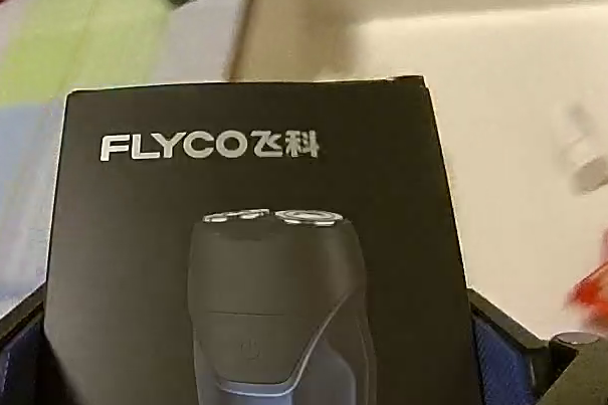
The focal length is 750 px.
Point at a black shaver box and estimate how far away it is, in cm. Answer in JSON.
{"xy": [257, 289], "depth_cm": 11.3}
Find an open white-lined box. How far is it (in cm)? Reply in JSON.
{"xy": [514, 28], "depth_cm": 49.8}
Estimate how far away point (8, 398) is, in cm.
9.7
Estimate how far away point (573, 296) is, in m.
0.311
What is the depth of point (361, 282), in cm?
11.4
